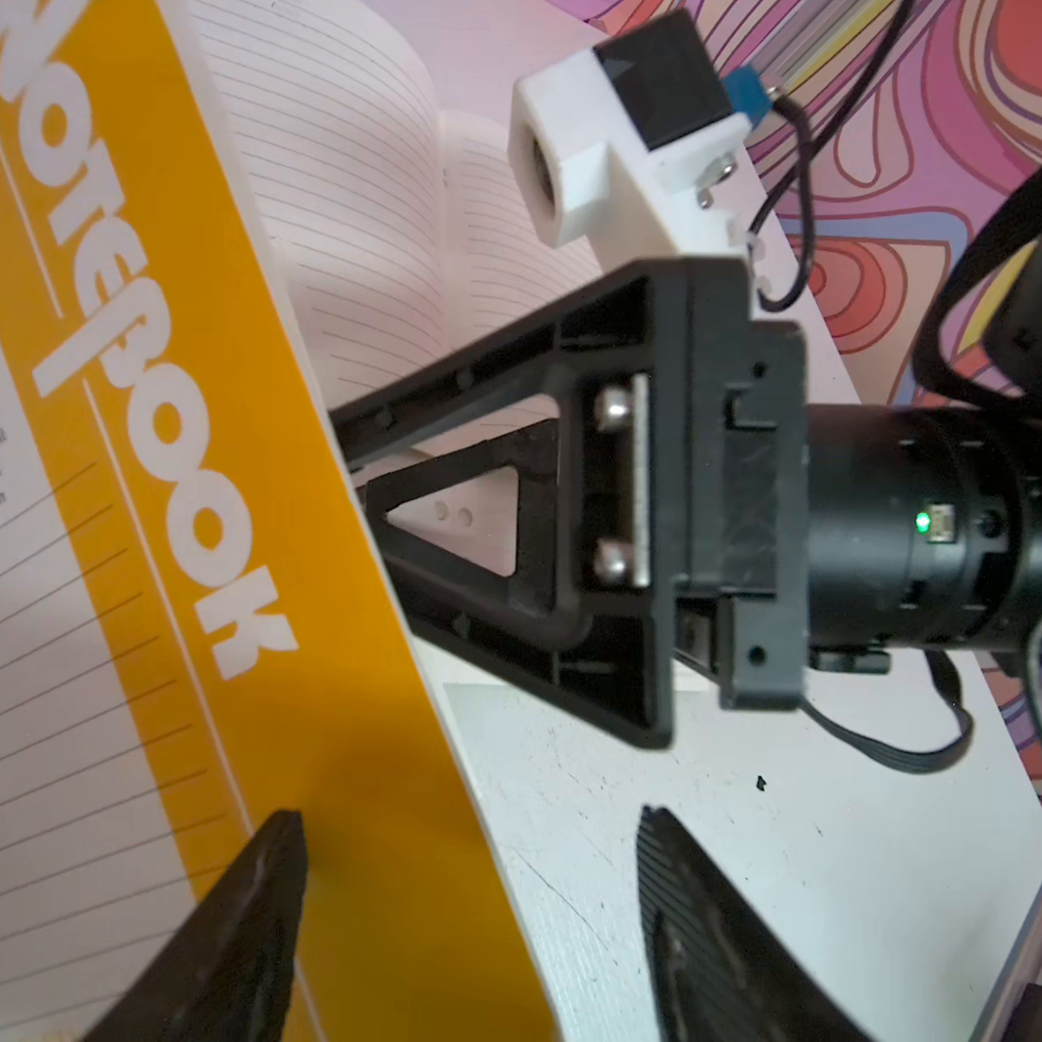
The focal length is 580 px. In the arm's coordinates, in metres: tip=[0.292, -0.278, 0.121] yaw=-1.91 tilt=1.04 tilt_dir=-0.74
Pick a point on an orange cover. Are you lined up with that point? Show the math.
Orange cover: pixel (170, 452)
Spot straight below the gripper: (467, 842)
Gap right in the picture: about -0.054 m
Gap up in the picture: about 0.056 m
Picture right, in the arm's axes = (cos(yaw), sin(yaw)) = (cos(-1.91), sin(-1.91)) = (-0.333, -0.943)
Picture up, in the arm's axes = (-sin(yaw), cos(yaw)) = (0.943, -0.333)
Move = gap right * picture right + gap up * picture up = -0.054 * (-0.333, -0.943) + 0.056 * (0.943, -0.333) = (0.071, 0.032) m
Goal = tip + move = (0.292, -0.278) + (0.071, 0.032) = (0.363, -0.246) m
Distance to move = sqrt(0.071^2 + 0.032^2) = 0.078 m
Lined up (within 0.02 m)? 0.078 >= 0.02, so no
